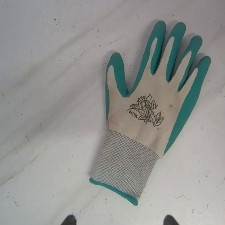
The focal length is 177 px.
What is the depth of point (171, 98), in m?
0.232
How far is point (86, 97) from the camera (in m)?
0.251
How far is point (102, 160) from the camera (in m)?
0.228
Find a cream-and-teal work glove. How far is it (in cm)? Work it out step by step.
Location: (148, 107)
Edges: (99, 184), (182, 23)
Size in pixels = √((182 - 99)² + (184 - 23)²) = 181 px
Real size ≈ 22.4 cm
Depth = focal length × real size / size in pixels = 177 × 22.4 / 181 = 21.9 cm
